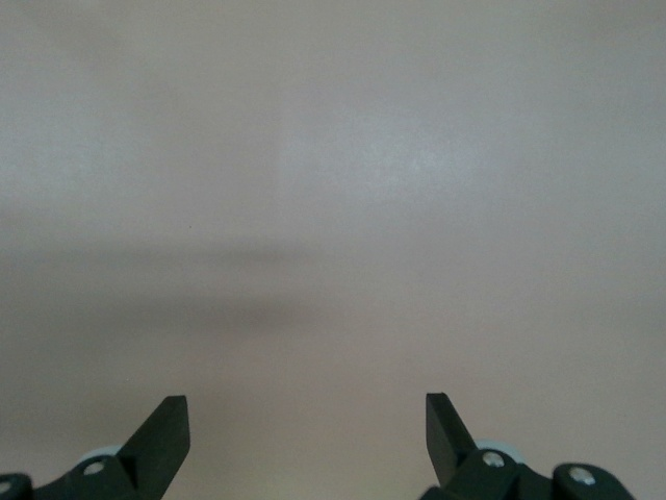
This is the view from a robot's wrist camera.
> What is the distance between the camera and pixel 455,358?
64.1 centimeters.
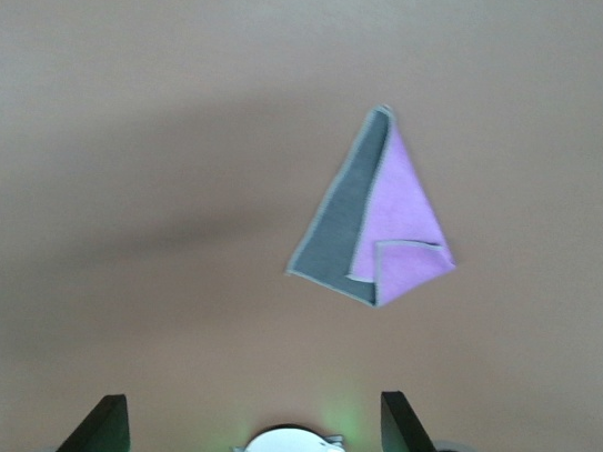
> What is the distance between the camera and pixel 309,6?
45.3 centimeters.
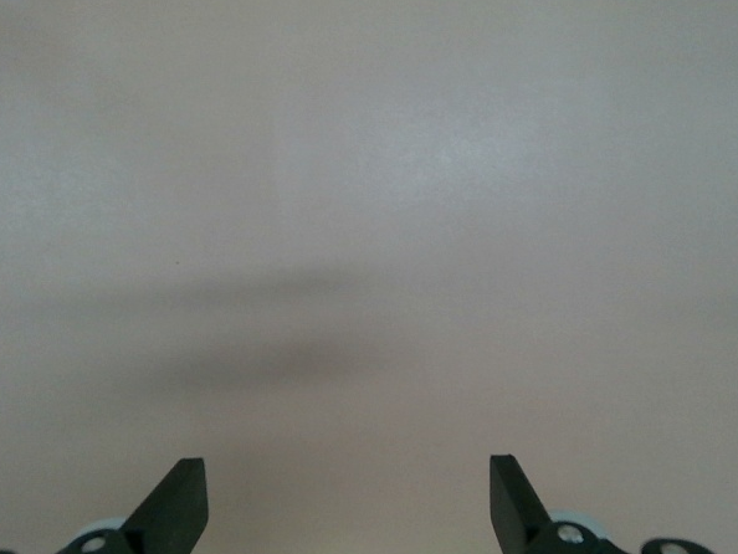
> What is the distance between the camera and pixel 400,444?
62.8 centimeters.
